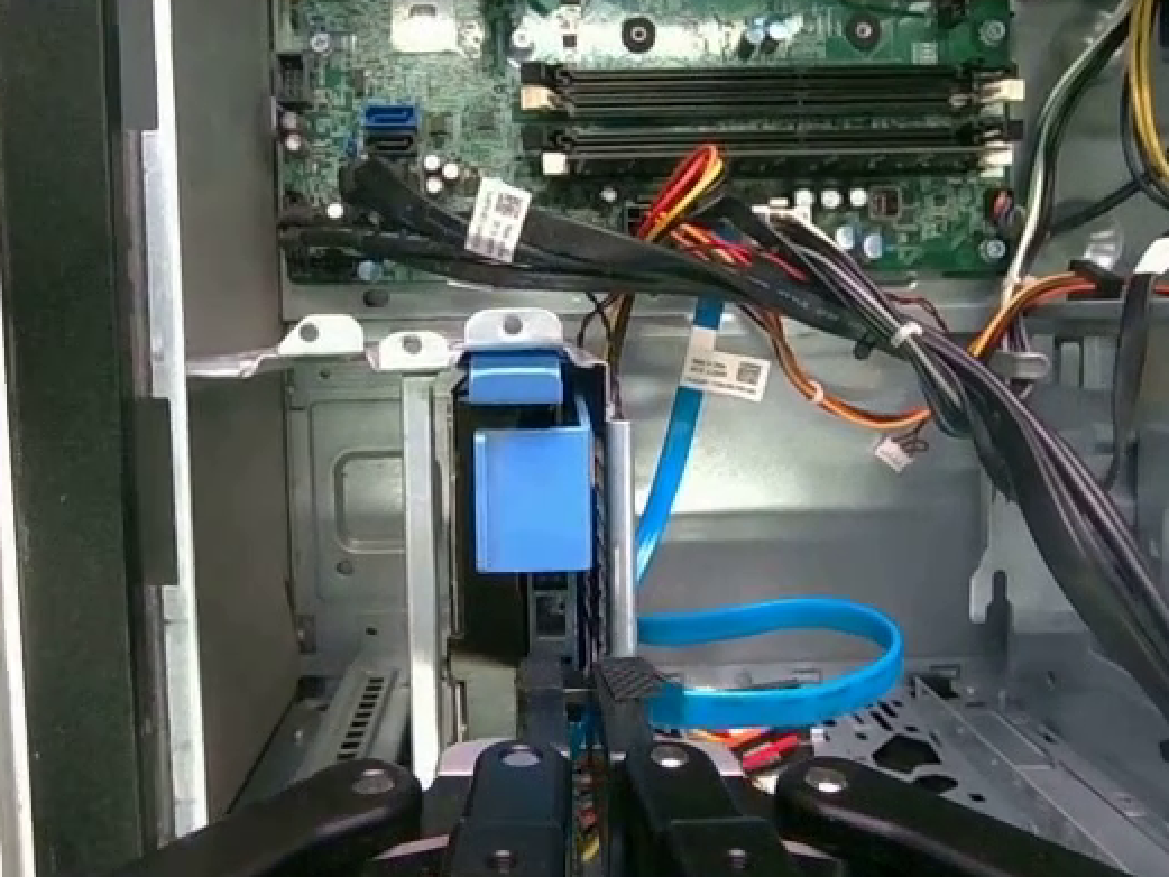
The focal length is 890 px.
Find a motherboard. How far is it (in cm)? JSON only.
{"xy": [550, 1], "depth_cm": 29.3}
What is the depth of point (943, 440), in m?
0.32
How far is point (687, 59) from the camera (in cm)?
29.5
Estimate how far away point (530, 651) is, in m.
0.17
